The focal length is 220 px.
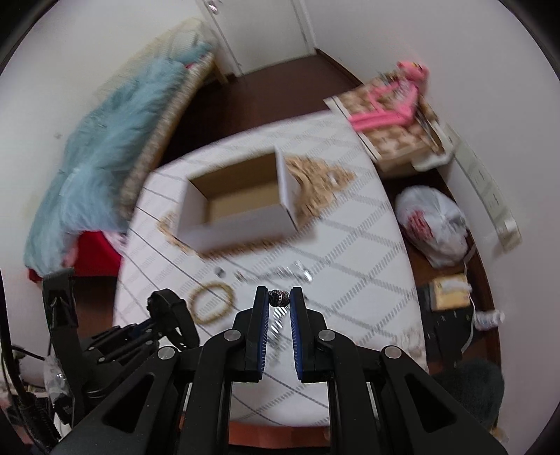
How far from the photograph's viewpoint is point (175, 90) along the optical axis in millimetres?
910

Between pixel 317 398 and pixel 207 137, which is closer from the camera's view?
pixel 317 398

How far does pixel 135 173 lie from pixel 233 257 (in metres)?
0.604

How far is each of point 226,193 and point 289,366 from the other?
314 mm

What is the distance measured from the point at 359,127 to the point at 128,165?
84.7 cm

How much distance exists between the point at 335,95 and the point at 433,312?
1.405m

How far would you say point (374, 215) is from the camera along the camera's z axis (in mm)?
293

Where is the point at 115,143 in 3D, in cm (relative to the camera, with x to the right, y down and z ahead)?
(-58.8, -34.0, 55.6)

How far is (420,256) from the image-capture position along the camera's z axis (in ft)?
2.060

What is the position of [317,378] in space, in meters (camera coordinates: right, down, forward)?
(0.014, 0.049, 0.064)

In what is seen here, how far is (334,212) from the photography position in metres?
0.316

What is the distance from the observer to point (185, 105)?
1014 mm

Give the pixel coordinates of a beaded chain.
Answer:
(279, 297)

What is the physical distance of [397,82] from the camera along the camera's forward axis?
22.47 inches

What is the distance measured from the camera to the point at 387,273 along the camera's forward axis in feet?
0.830

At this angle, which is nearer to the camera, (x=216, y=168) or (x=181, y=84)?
(x=216, y=168)

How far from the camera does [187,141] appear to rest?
147.0 centimetres

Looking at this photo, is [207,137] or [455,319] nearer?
[455,319]
